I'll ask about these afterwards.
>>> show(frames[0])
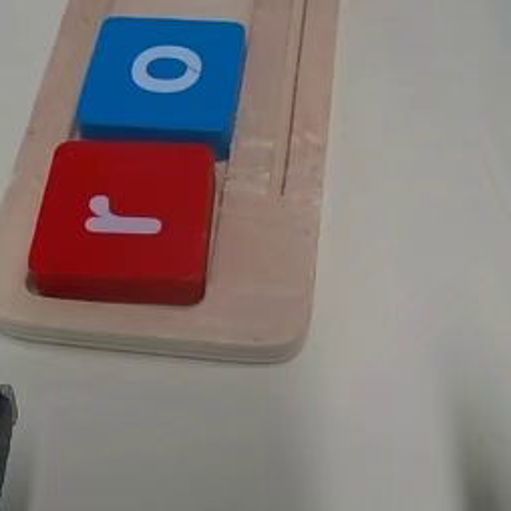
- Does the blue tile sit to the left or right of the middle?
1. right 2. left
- 2
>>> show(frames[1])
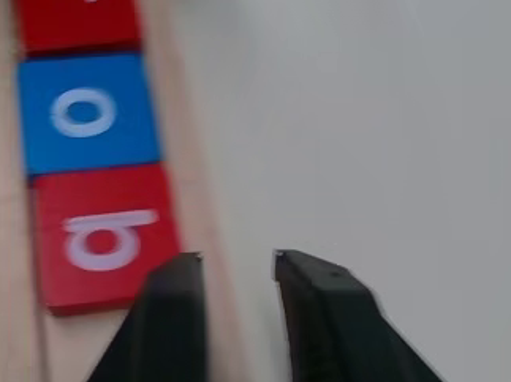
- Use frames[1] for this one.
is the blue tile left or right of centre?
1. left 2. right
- 1
